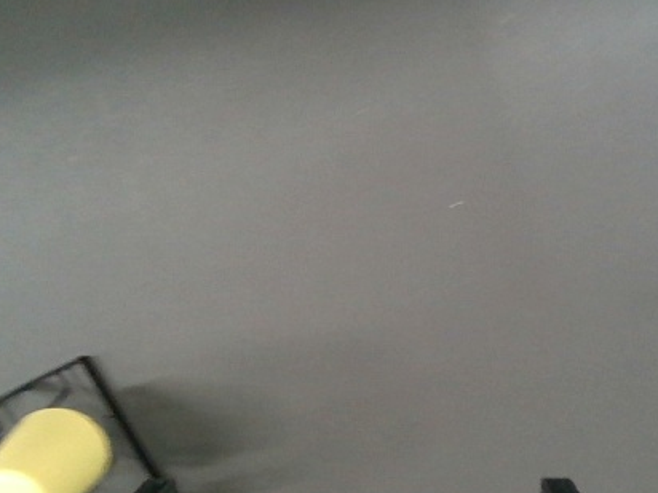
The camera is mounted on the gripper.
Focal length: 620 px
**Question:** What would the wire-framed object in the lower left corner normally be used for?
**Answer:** It looks like a rack, which is used to hold or store things.

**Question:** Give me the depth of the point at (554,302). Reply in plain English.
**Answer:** The image puts the point at (554,302) at a depth of 51.4 centimetres.

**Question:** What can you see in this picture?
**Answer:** A mostly bare grey surface, with a rounded yellow object and a black wire rack partly in view at the lower left, and a small dark tip at the bottom right.

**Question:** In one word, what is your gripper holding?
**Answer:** Nothing

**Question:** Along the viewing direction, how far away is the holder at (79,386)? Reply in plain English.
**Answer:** The distance between the lens and the holder at (79,386) is 58.0 centimetres.

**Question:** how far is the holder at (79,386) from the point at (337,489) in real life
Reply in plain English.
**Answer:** The point at (337,489) and the holder at (79,386) are 25.6 centimetres apart.

